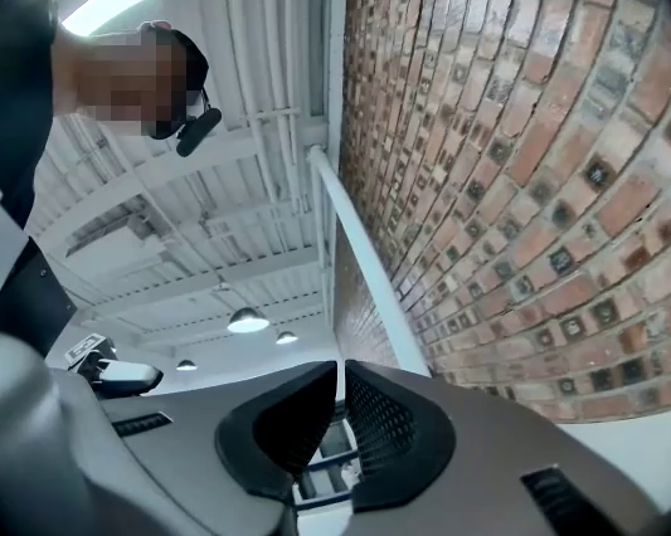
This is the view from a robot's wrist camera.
how far away is the spot at pixel (398, 317) from the camera in this shot
Give it in feet.
around 2.3 ft

Depth of the spot at pixel (317, 184) from the viewer? Give it in feet.
around 5.5 ft

I'm trying to figure out if the spot at pixel (190, 209) or the spot at pixel (311, 269) is closer to the camera. Which?
the spot at pixel (190, 209)

The spot at pixel (346, 238) is less than 10 ft from camera, true? Answer yes or no.
yes

Not the pixel distance, the real one: how far is the spot at pixel (311, 269) from the spot at pixel (398, 317)? Give it in feet.
around 10.7 ft

How far from the camera would you say the spot at pixel (231, 267) is? Give it in feet.
around 9.8 ft

How far from the spot at pixel (231, 267) is the spot at pixel (317, 184)? Give it in feet.
around 7.2 ft

